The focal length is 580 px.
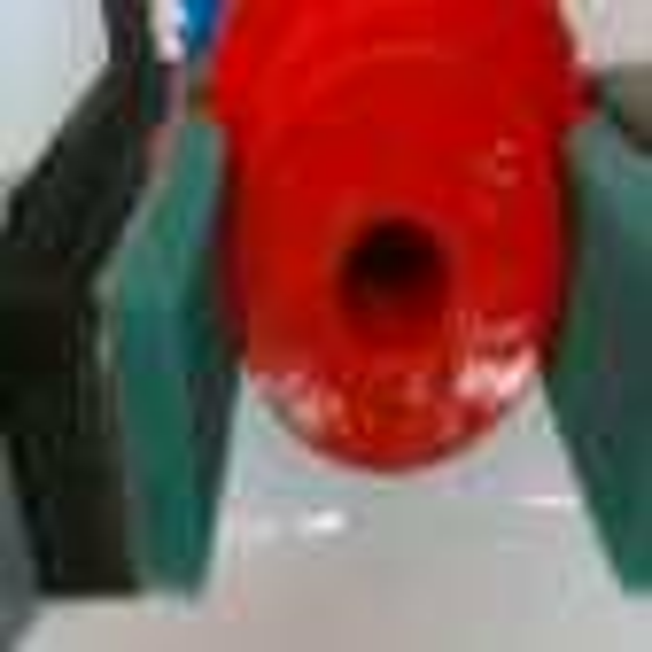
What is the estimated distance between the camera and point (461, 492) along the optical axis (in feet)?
1.330

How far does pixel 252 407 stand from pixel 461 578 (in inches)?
8.42

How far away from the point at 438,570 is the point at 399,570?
3.0 cm

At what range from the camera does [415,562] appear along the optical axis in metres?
0.425

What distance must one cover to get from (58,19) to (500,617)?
542mm

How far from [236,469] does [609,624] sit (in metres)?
0.315

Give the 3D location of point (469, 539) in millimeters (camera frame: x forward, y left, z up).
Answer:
(419, -107, -161)

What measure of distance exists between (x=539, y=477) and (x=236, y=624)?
0.273 meters

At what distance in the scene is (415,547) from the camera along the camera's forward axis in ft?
1.384

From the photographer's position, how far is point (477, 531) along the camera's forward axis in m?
0.418

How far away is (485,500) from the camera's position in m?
0.408

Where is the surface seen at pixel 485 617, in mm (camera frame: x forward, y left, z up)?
(414, -122, -225)

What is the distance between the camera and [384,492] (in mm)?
406

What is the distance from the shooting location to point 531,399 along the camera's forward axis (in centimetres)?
38.7

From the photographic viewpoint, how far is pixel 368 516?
1.357 ft

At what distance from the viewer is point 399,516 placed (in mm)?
413

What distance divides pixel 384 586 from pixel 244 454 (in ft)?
0.518

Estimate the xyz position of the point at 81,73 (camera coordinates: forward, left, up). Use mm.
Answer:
(359, 169, 174)
